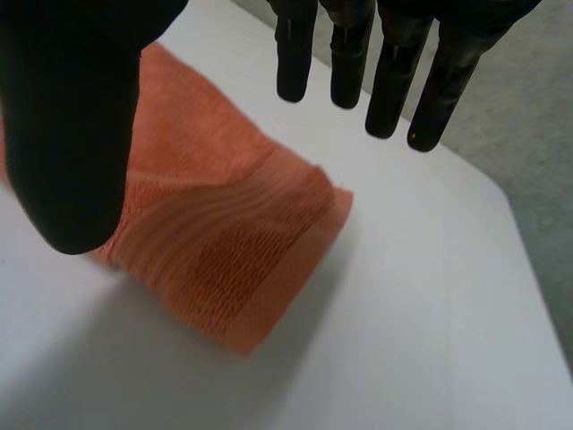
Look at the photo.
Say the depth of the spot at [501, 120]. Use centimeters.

Around 56.7 centimeters

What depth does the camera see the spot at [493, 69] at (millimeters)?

Around 539 millimeters

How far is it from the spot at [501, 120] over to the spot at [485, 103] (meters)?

Around 0.038 meters

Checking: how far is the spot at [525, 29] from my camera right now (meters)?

Around 0.503 meters

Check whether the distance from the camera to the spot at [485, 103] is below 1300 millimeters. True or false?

True

